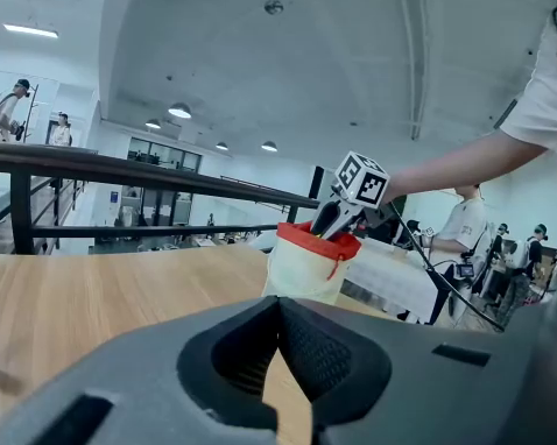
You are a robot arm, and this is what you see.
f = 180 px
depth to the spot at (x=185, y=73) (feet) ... 9.5
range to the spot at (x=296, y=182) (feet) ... 20.1
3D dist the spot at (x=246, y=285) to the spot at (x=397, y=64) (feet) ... 12.1
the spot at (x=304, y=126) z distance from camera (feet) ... 16.4
